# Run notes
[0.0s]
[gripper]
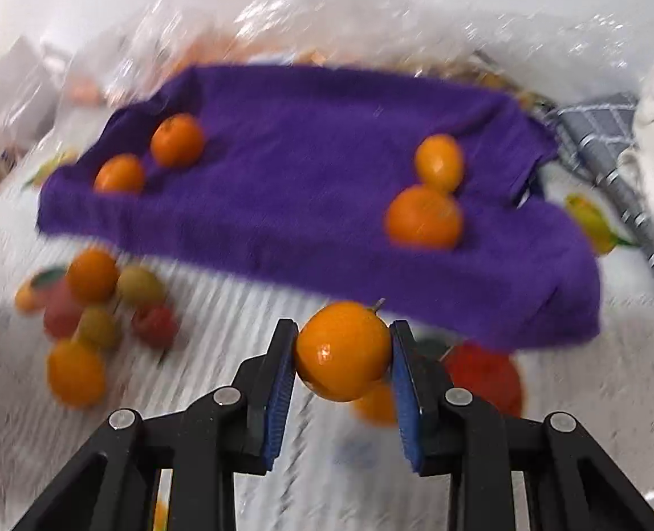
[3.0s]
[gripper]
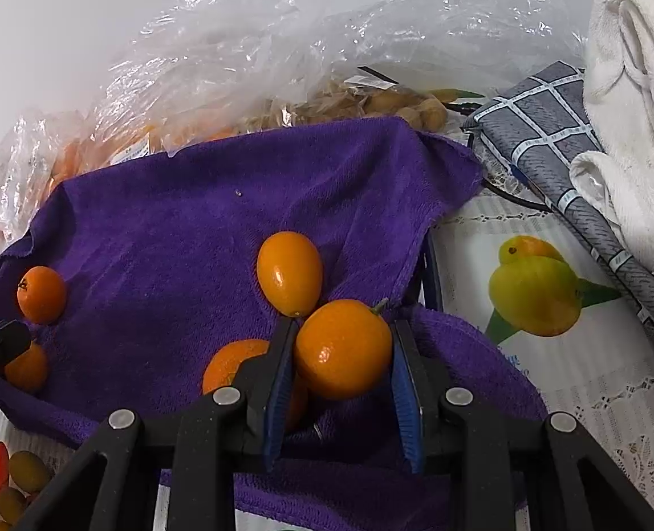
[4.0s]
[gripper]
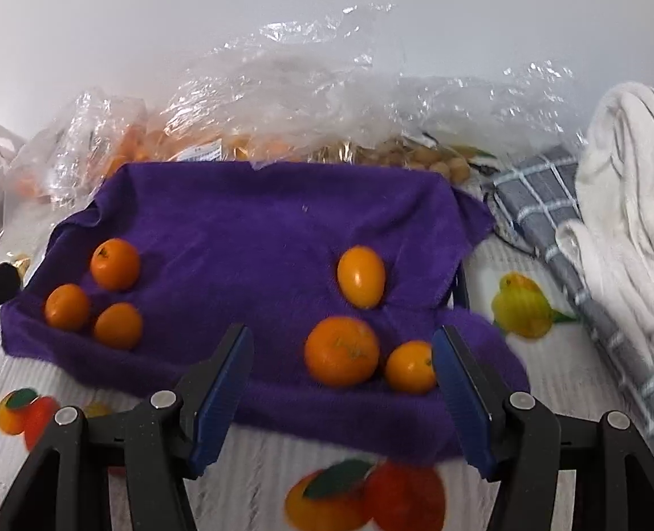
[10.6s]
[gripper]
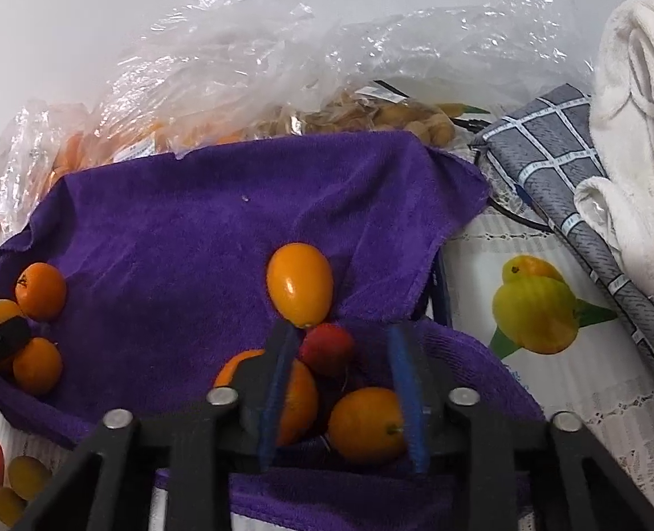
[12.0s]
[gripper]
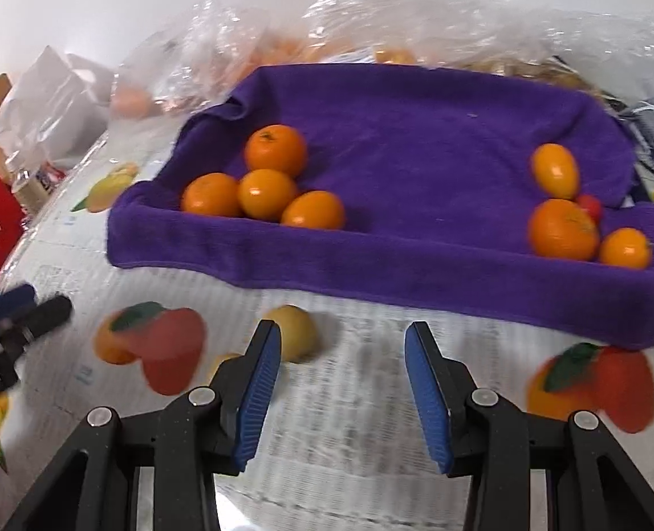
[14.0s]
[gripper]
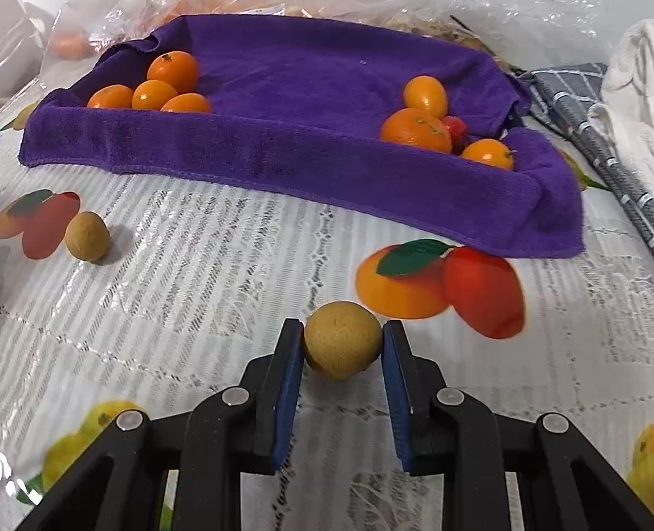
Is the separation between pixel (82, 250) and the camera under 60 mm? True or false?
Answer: False
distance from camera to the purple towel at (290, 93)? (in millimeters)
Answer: 240
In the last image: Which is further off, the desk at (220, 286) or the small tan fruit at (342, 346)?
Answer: desk
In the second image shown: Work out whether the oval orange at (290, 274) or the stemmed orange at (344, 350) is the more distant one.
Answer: oval orange
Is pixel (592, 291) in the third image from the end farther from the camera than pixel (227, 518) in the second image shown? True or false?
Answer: True
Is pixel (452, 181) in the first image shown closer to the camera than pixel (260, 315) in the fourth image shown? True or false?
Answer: False
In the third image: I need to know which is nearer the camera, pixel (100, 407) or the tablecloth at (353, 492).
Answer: tablecloth at (353, 492)
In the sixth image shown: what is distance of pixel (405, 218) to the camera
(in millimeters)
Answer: 172
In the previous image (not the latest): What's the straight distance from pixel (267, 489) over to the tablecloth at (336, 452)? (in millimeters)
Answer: 35
